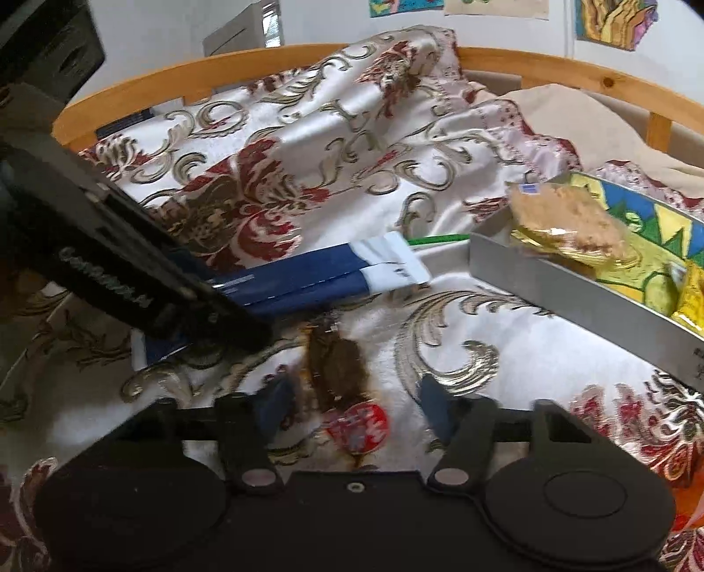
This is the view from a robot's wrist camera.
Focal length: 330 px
To slide the wooden bed rail at (192,80) horizontally in the image until it touches the red label at (360,430), which way does the wooden bed rail at (192,80) move, left or right?
A) left
B) right
B
If a robot asked for the item further right, in the camera's view, chose wrongly, which did it take, the wooden bed rail at (192,80) or the red label at (360,430)?
A) the red label
B) the wooden bed rail
B
